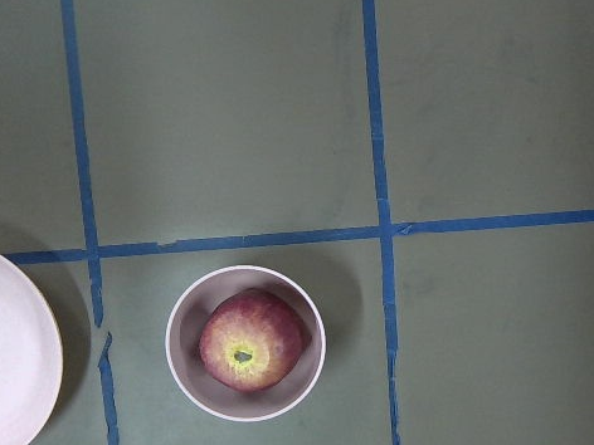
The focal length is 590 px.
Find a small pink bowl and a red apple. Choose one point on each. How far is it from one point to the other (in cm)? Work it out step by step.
Small pink bowl: pixel (229, 405), depth ~ 46.6 cm
Red apple: pixel (254, 337), depth ~ 44.8 cm
Difference across the image ~ 6.1 cm
Depth difference = 46.6 - 44.8 = 1.8 cm
Total distance = sqrt(difference across the image**2 + depth difference**2) = sqrt(6.1**2 + 1.8**2) = 6.4 cm
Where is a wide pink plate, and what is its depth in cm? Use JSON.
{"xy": [16, 355], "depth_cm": 49.1}
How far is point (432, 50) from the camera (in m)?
0.47
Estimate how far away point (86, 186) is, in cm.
48.1
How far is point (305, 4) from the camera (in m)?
0.47
